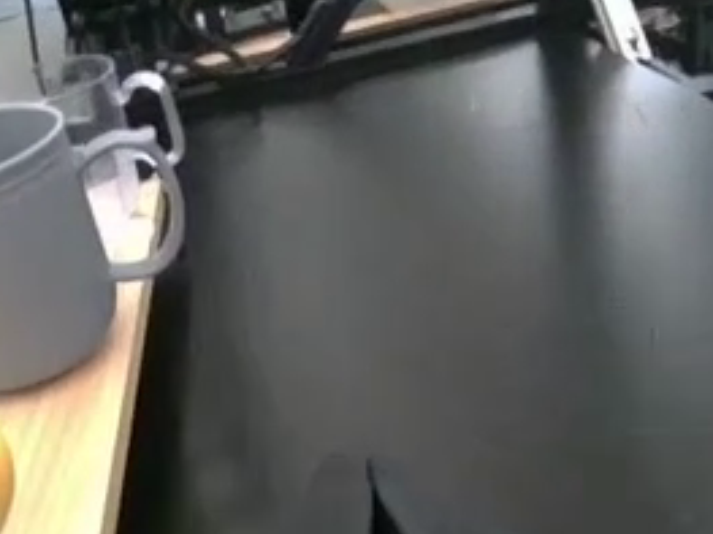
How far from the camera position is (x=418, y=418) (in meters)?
0.350

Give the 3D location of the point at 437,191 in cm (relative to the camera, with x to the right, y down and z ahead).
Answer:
(4.6, -4.3, 52.3)

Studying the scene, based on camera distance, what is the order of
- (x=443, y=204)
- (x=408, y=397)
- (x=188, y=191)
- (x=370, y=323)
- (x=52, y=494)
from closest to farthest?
(x=52, y=494), (x=408, y=397), (x=370, y=323), (x=443, y=204), (x=188, y=191)

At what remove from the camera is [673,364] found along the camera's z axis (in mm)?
358

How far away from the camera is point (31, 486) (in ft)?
0.949

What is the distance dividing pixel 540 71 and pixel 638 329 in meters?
0.331

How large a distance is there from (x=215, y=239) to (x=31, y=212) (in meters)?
0.207

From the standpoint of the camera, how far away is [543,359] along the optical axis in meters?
0.373

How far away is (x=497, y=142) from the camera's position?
1.876ft

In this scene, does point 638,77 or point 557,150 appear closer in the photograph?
point 557,150

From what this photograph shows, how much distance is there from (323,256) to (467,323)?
4.10 inches

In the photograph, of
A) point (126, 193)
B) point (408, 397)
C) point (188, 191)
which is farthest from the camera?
point (188, 191)

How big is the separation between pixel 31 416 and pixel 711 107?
44.7 cm

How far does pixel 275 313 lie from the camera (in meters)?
0.433

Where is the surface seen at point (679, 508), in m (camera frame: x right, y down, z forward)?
(0.106, 0.080, 0.293)

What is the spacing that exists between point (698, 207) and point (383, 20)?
44.1cm

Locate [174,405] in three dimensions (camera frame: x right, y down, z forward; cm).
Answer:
(-8.1, 6.1, 37.9)

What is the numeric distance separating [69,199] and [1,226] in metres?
0.033

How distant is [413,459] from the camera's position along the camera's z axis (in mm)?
330

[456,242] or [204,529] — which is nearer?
[204,529]

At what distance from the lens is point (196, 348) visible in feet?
1.363

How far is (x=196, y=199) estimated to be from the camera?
1.844ft

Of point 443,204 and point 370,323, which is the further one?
point 443,204
